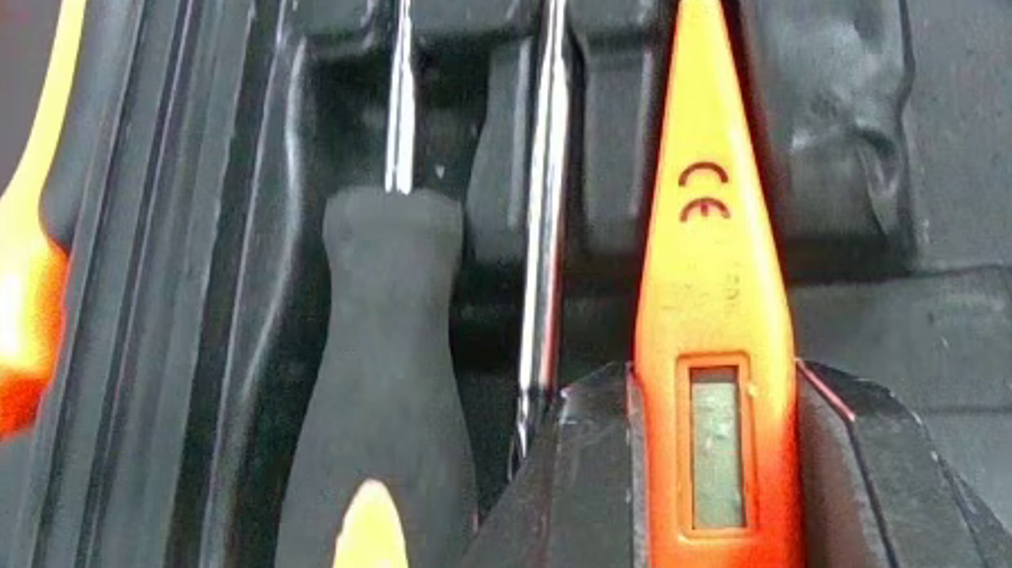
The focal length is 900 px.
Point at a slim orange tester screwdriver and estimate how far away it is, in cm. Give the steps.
Position in the image: (708, 364)
Edge pixels: (644, 428), (793, 424)
Size in pixels = sqrt((793 - 644)**2 + (428 - 424)**2) = 149 px
Real size ~ 1.4 cm
Depth = focal length * real size / size in pixels = 900 * 1.4 / 149 = 8.5 cm
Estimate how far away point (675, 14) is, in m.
0.12
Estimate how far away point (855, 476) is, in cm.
7.2
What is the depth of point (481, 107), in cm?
11.9
